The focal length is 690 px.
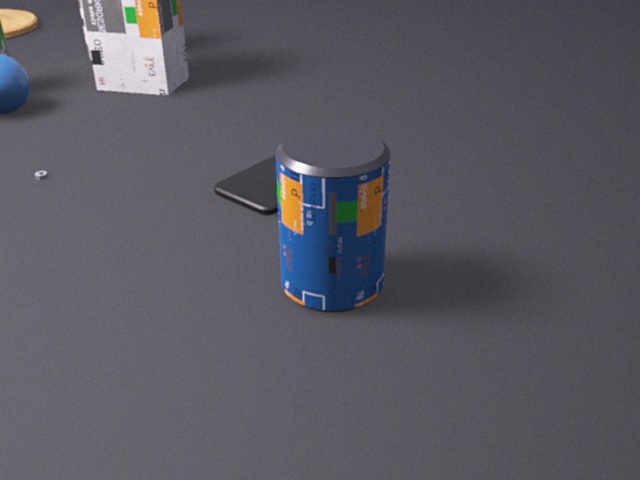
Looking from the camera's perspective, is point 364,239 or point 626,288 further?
point 626,288

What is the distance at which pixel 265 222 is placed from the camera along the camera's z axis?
0.583 metres

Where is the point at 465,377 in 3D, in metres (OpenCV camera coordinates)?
(0.089, 0.084, 0.423)

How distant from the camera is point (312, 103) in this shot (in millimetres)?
820

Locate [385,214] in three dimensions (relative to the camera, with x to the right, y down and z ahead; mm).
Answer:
(44, -17, 461)

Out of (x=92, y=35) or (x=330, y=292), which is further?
(x=92, y=35)

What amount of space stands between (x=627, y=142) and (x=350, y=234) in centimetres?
42.0

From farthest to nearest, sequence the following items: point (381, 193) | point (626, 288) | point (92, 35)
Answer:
1. point (92, 35)
2. point (626, 288)
3. point (381, 193)

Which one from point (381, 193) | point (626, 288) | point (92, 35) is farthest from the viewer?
point (92, 35)

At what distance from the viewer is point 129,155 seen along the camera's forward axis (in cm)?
69.8

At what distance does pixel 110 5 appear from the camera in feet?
2.625

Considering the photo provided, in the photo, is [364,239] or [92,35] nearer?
[364,239]

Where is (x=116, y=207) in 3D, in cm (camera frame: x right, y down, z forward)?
(-17.8, -2.8, 60.7)

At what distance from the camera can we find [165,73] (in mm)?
830

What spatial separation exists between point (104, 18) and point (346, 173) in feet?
1.710

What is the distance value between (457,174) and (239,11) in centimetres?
68.9

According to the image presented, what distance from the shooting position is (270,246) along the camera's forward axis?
55.1 centimetres

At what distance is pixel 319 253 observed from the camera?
449 millimetres

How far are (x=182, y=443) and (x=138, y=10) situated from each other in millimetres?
576

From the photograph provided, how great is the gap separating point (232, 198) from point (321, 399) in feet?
0.828

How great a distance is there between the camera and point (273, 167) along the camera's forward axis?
25.77 inches

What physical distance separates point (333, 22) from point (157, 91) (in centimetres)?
40.3

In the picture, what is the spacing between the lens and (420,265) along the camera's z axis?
1.730ft
